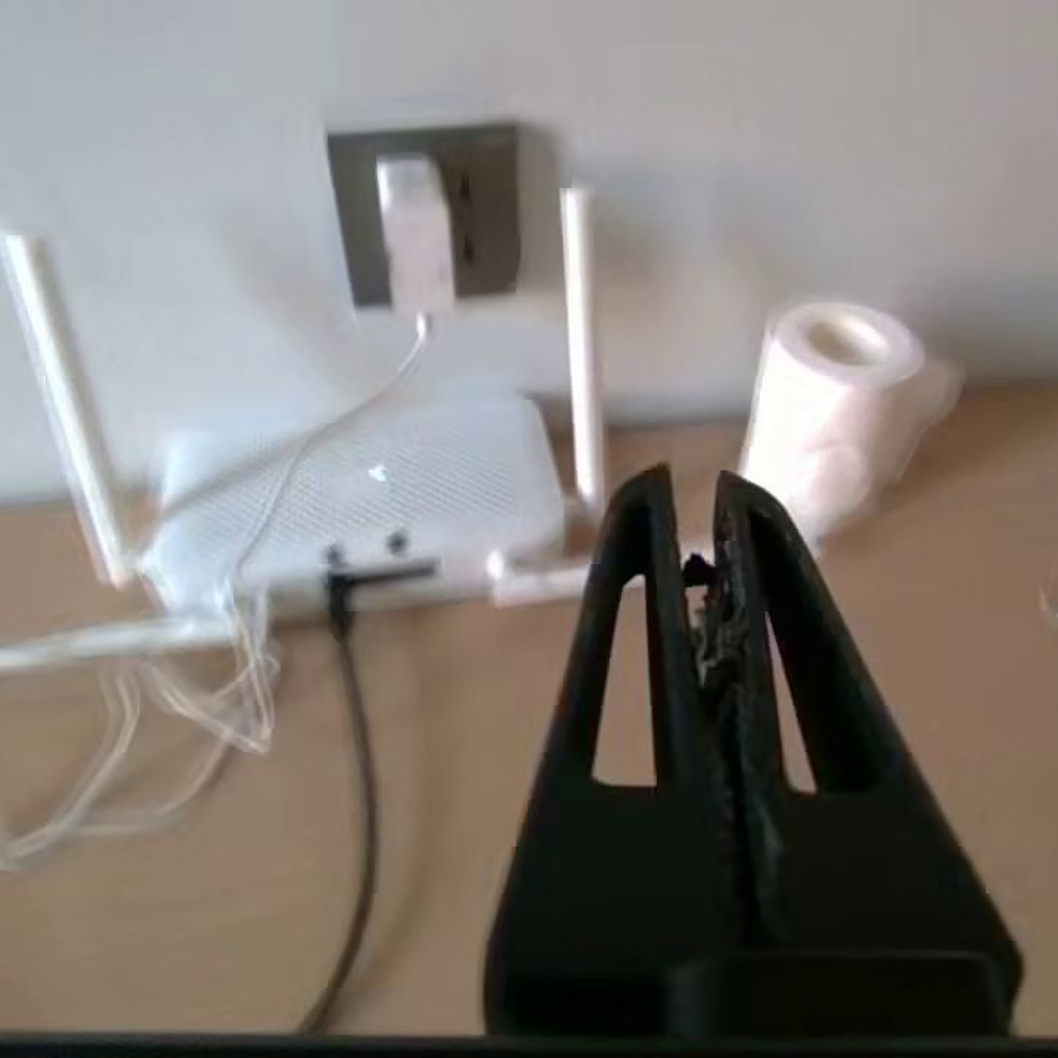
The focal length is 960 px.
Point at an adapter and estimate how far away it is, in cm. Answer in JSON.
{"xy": [416, 237], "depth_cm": 43.9}
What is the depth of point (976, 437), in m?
0.598
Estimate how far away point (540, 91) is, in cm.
44.2
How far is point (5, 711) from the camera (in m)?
0.438
